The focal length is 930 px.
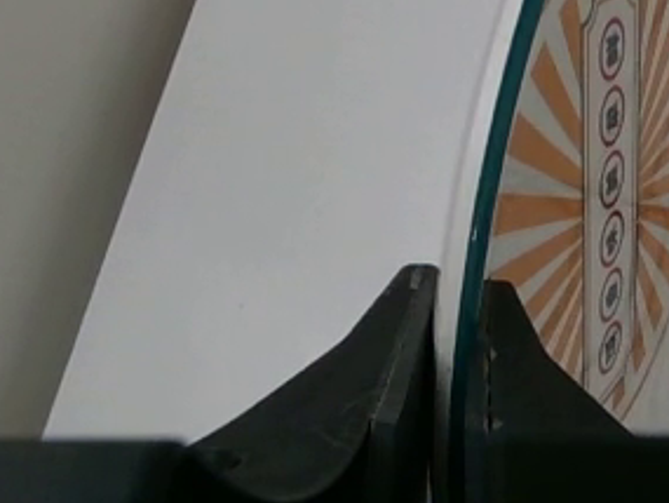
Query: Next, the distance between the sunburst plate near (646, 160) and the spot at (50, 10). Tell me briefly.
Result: ~0.302 m
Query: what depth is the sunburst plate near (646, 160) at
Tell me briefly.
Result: Around 0.196 m.
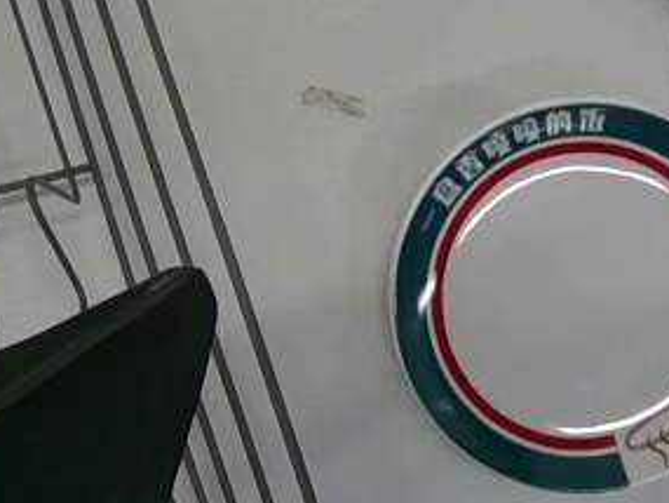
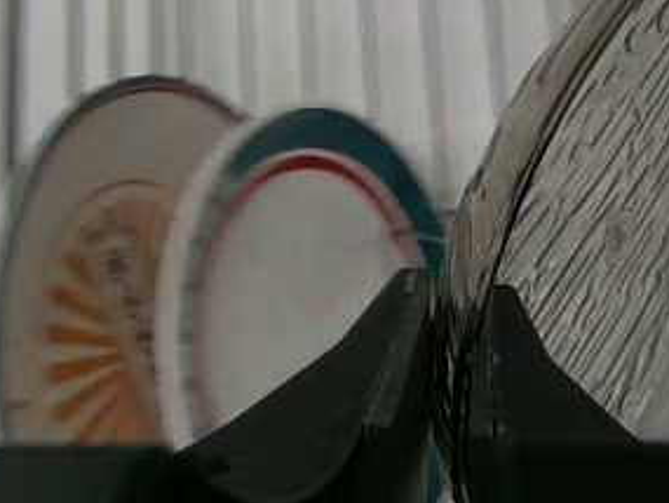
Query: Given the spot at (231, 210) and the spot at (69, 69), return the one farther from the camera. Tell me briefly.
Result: Looks like the spot at (69, 69).
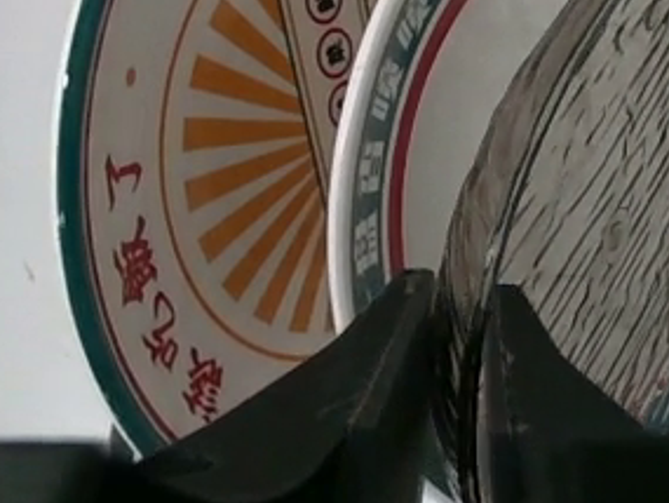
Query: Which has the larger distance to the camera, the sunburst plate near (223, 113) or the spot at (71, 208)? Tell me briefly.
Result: The sunburst plate near (223, 113) is further away.
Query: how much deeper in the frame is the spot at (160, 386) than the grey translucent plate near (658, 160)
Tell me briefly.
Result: 0.027 m farther.
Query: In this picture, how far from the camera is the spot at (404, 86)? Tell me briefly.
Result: Approximately 0.183 m.
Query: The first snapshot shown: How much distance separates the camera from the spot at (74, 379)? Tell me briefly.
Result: About 0.420 m.
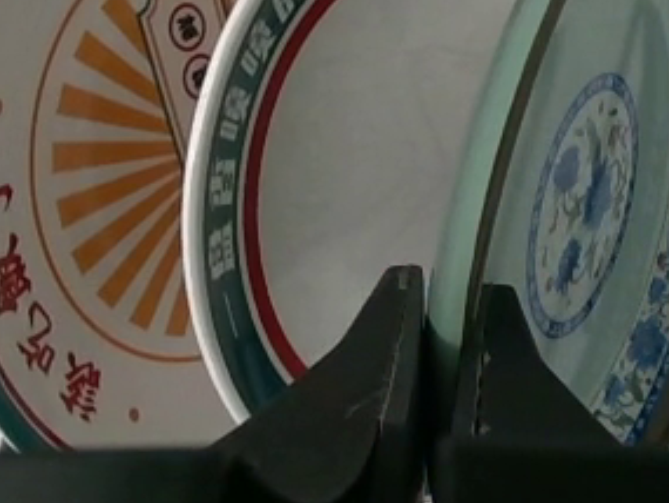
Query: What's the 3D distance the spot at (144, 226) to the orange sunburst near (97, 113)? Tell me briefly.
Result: Best guess: 0.033 m.
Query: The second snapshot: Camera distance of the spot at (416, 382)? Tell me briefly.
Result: That's 0.414 m.
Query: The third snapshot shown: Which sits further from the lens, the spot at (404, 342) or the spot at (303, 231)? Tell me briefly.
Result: The spot at (303, 231) sits farther back.
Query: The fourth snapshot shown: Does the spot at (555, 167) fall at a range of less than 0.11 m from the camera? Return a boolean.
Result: False
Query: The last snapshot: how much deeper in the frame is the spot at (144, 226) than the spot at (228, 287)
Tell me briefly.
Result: 0.039 m, approximately.
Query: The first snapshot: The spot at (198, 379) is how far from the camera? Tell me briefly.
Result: I'd say 0.401 m.
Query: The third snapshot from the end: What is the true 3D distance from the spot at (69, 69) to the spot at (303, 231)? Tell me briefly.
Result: I'd say 0.205 m.
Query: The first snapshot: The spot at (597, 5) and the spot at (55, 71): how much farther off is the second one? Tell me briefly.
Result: 0.265 m behind.
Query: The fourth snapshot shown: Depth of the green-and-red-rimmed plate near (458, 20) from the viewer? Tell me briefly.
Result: 0.192 m.
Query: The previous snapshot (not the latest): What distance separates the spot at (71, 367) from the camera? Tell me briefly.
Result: Estimated at 0.434 m.
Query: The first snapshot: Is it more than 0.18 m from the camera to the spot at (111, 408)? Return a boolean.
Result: True
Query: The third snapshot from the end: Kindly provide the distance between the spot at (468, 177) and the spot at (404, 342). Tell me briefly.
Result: 0.338 m or so.
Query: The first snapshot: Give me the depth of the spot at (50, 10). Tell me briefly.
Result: Depth: 0.415 m.
